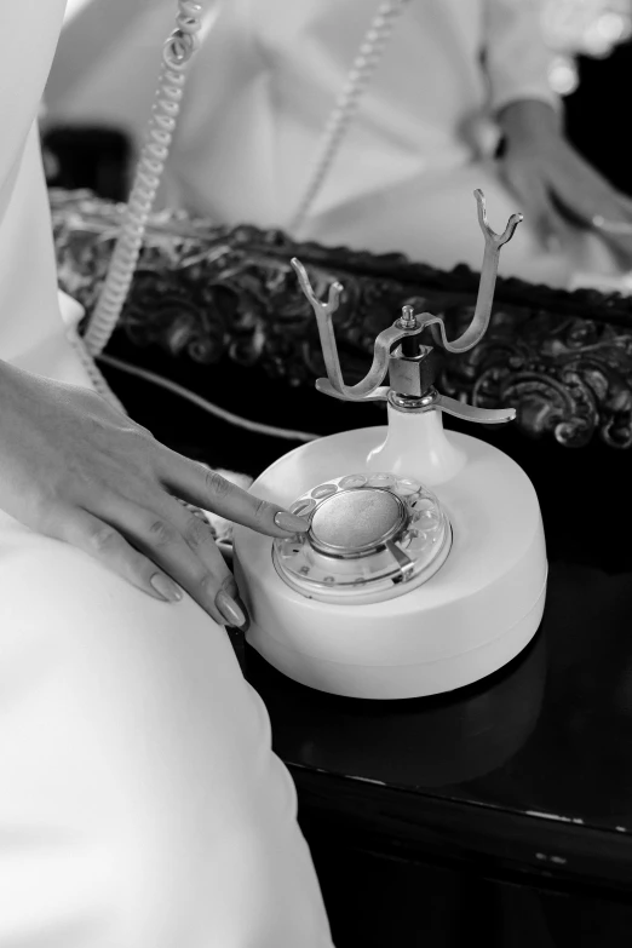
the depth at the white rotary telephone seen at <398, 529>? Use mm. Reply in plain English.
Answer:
The image puts the white rotary telephone seen at <398, 529> at a depth of 796 millimeters.
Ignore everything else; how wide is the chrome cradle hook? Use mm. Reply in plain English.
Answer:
The estimated width of the chrome cradle hook is 130 millimeters.
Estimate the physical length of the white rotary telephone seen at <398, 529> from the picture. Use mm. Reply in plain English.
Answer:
The true length of the white rotary telephone seen at <398, 529>, not its pixel size, is 253 millimeters.
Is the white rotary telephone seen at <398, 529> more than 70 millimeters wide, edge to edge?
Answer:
Yes.
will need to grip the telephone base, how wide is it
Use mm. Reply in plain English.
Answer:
Width-wise, the telephone base comes in at 147 millimeters.
